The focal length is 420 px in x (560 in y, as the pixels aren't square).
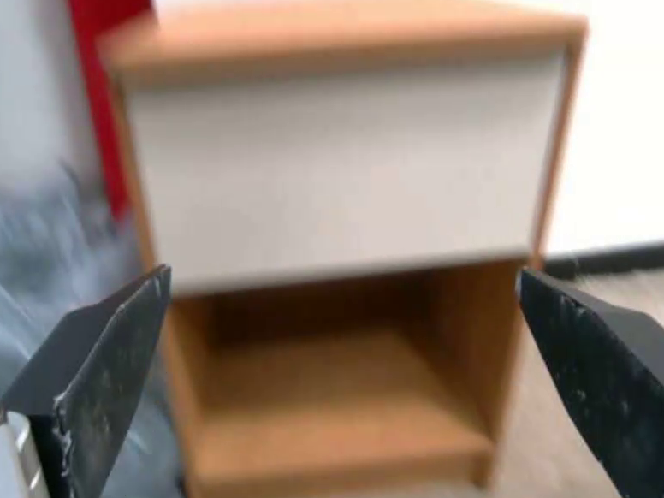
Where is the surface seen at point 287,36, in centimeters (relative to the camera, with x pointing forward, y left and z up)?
(31.6, 3.3, 11.9)

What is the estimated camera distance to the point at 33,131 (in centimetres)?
81.3

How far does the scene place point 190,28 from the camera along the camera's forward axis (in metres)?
0.397

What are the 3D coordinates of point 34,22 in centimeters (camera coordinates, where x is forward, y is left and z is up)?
(76.9, 56.9, 32.6)

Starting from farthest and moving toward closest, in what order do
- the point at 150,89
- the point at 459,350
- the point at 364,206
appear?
the point at 459,350 > the point at 364,206 > the point at 150,89

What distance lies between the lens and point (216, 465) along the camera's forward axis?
0.509 m

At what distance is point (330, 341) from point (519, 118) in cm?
39.4

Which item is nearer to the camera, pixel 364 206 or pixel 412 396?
pixel 364 206

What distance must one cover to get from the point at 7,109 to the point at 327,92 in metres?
0.789

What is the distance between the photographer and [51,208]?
2.389ft

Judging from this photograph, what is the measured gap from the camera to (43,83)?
0.799 m

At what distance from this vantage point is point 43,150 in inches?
32.65

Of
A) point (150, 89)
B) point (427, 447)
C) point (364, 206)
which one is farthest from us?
point (427, 447)

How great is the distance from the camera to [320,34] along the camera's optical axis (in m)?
0.318

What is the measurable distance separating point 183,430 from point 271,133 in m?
0.284

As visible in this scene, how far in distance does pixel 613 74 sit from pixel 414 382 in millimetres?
561

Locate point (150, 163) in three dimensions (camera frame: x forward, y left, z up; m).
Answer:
(0.340, 0.151, 0.053)

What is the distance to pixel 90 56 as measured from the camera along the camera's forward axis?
0.731 metres

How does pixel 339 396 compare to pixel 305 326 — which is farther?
pixel 305 326

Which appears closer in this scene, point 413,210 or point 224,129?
point 224,129

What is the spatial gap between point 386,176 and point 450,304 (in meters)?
0.330

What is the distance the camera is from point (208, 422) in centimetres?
55.3

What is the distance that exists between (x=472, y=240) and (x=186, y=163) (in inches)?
10.78
